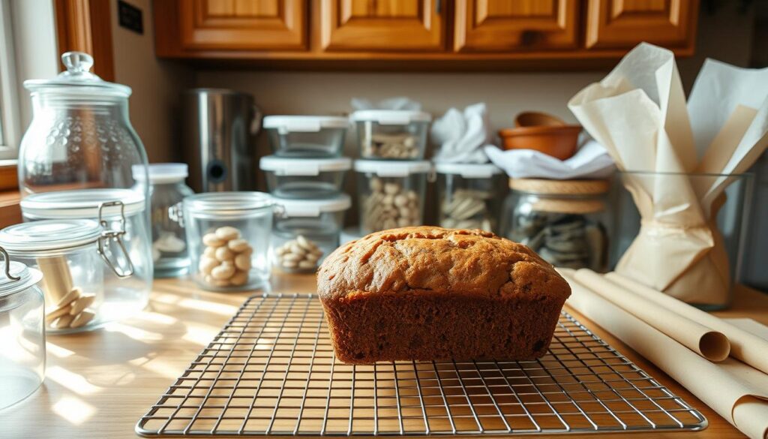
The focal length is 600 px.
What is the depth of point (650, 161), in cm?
71.9
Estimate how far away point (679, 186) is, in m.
0.681
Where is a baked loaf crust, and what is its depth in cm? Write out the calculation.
Location: (439, 298)
Edge pixels: (319, 295), (566, 298)
Apparent span = √((566 - 319)² + (298 - 295)²) = 247 px
Physical span ≈ 21.1 cm
Depth = focal length · physical span / apparent span = 600 · 21.1 / 247 = 51.3 cm
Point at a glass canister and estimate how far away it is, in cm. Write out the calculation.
Location: (78, 133)
Edge pixels: (75, 188), (83, 53)
Apparent span = √((83 - 75)² + (188 - 53)²) = 135 px
Physical span ≈ 15.4 cm
Depth = focal length · physical span / apparent span = 600 · 15.4 / 135 = 68.4 cm
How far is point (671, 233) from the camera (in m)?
0.697
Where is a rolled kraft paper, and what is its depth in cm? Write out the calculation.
Location: (660, 317)
Edge pixels: (577, 272), (727, 353)
Apparent span = √((727 - 577)² + (353 - 272)²) = 170 px
Physical span ≈ 15.7 cm
Depth = focal length · physical span / apparent span = 600 · 15.7 / 170 = 55.4 cm
